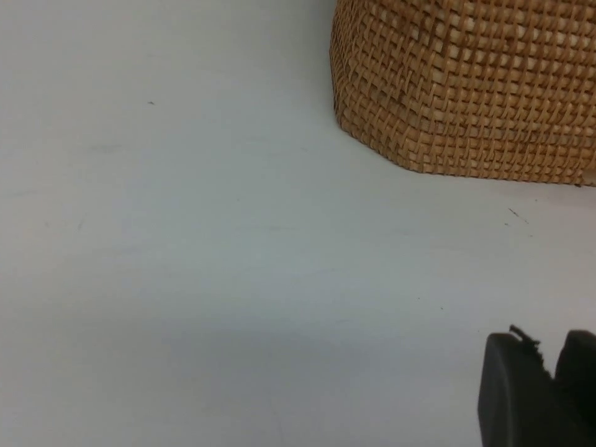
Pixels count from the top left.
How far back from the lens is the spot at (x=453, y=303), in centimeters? Approximately 26.5 centimeters
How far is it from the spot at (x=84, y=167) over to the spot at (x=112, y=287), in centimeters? Approximately 8.1 centimeters
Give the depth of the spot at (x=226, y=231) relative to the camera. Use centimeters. Approximately 27.7 centimeters
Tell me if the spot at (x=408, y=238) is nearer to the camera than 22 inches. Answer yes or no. Yes
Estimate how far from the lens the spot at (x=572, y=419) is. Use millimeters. Approximately 81 millimeters
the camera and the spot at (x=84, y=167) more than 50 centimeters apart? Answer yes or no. No
